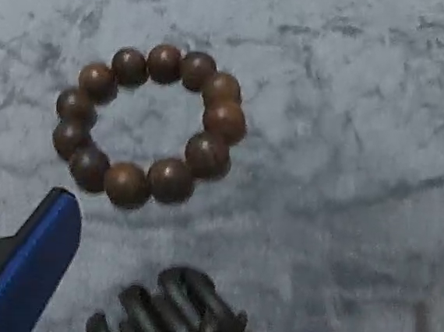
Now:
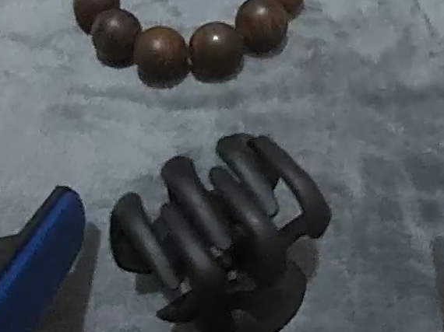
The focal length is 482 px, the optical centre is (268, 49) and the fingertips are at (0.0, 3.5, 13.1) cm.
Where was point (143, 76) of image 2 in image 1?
[113, 201]
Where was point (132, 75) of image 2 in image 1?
[104, 200]
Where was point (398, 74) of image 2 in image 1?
[326, 190]
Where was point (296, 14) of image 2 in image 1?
[238, 140]
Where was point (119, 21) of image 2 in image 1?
[90, 158]
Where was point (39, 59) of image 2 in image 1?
[28, 188]
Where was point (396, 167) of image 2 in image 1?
[321, 271]
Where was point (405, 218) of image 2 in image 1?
[328, 313]
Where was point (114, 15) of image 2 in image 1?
[86, 152]
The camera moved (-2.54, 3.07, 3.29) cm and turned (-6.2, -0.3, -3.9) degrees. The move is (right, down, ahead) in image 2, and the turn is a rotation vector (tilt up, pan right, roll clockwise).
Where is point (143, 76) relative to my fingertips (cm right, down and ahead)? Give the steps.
Same point in image 1: (113, 201)
Lens distortion: too large to triangulate
Depth ≈ 16.7 cm
Right of the camera ≈ -4.5 cm
Down from the camera ≈ 1.0 cm
From the fingertips = (right, down, depth) - fingertips = (-4.5, 1.0, 16.7) - (0.0, 3.5, 13.1) = (-4.5, -2.5, 3.6) cm
If I closed now, would that point be between the fingertips? no
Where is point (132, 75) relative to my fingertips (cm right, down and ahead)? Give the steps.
Same point in image 1: (104, 200)
Lens distortion: too large to triangulate
Depth ≈ 16.7 cm
Right of the camera ≈ -4.9 cm
Down from the camera ≈ 0.9 cm
From the fingertips = (right, down, depth) - fingertips = (-4.9, 0.9, 16.7) - (0.0, 3.5, 13.1) = (-4.9, -2.6, 3.6) cm
If I closed now, would that point be between the fingertips? no
